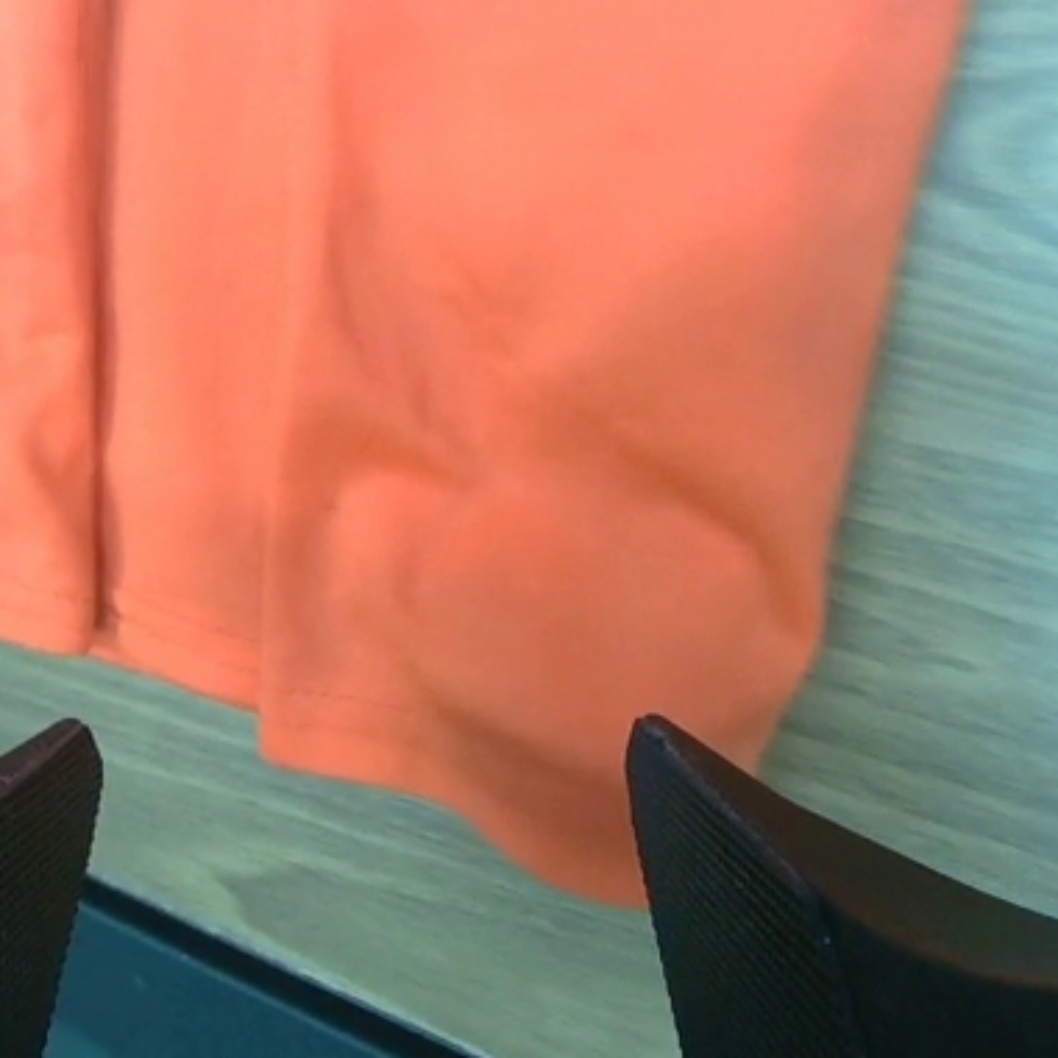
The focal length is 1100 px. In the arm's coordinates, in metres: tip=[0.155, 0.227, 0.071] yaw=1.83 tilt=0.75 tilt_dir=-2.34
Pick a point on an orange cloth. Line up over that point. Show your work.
Orange cloth: pixel (341, 329)
Where the gripper would land: (478, 657)
Error right in the picture ≈ -0.028 m
Error up in the picture ≈ 0.054 m
Picture right, in the arm's axes = (cos(yaw), sin(yaw)) = (cos(1.83), sin(1.83)) = (-0.256, 0.967)
Picture up, in the arm's axes = (-sin(yaw), cos(yaw)) = (-0.967, -0.256)
Move = error right × picture right + error up × picture up = -0.028 × (-0.256, 0.967) + 0.054 × (-0.967, -0.256) = (-0.045, -0.041) m
Goal = tip + move = (0.155, 0.227) + (-0.045, -0.041) = (0.110, 0.186) m
Distance to move = √((-0.045)² + (-0.041)²) = 0.061 m
Lined up to begin with (within 0.02 m)? 0.061 ≥ 0.02, so no
